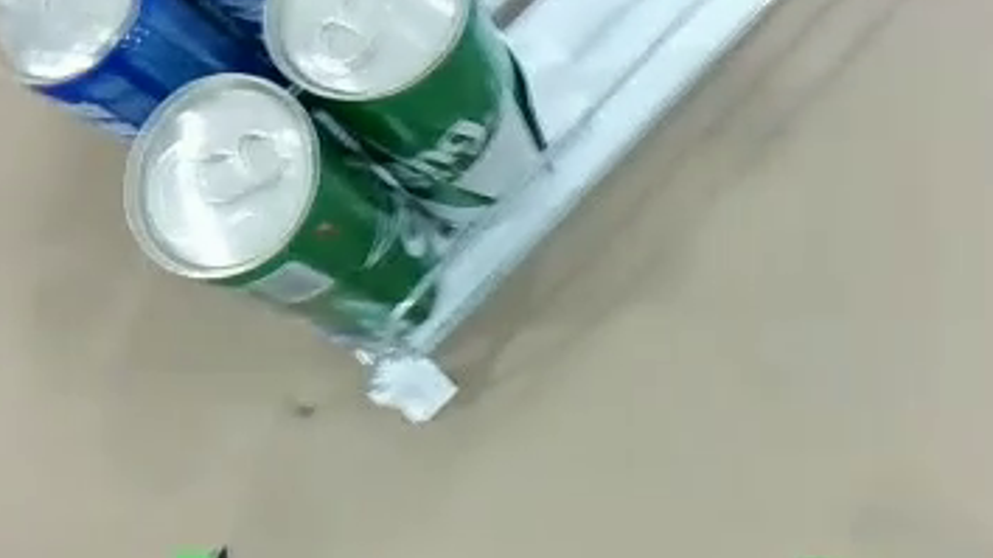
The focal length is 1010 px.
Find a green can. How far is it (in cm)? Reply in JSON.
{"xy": [251, 203], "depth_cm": 24.0}
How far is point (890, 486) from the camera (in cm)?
32.6
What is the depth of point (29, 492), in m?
0.40
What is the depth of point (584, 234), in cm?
36.2
